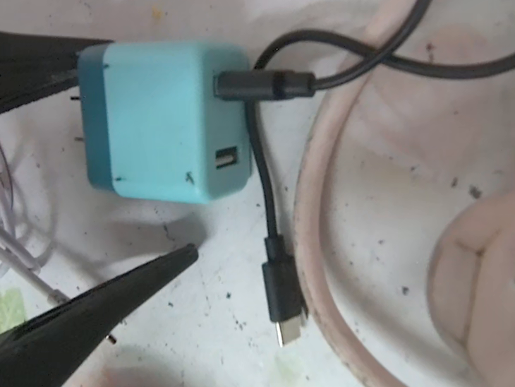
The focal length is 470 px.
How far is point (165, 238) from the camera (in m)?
0.17
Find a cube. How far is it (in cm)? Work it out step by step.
Position in the image: (164, 124)
Endpoints: (83, 126), (246, 121)
Span in the image = sqrt((246 - 83)**2 + (126 - 121)**2) = 163 px
Real span ~ 4.7 cm
Distance = focal length * real span / span in the image = 470 * 4.7 / 163 = 13.6 cm
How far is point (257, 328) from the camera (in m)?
0.15
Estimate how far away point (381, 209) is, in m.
0.12
